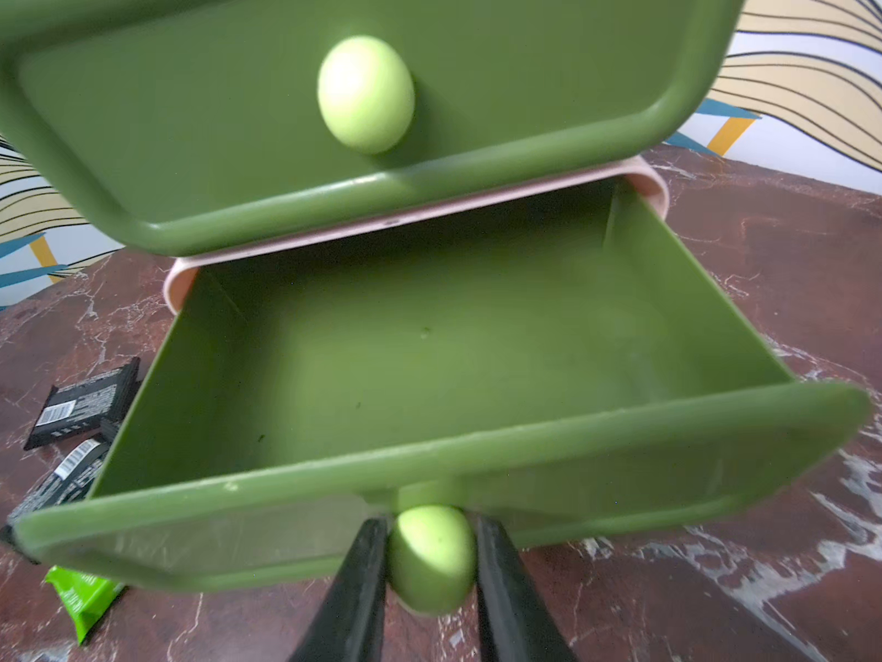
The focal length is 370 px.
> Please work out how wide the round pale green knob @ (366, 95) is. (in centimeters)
2.4cm
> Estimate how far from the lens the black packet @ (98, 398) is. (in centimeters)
29.3cm
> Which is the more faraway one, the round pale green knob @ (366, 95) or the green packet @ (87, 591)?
The green packet
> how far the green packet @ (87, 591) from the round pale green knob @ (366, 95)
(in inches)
10.9in
